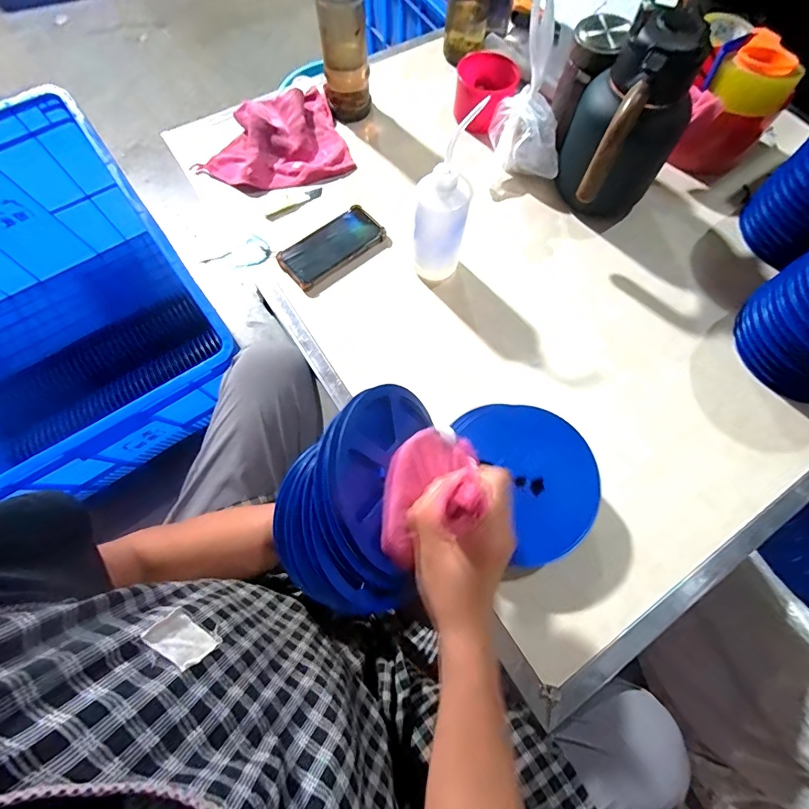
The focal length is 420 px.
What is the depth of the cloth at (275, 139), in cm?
71.0
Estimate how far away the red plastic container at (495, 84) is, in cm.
72.6
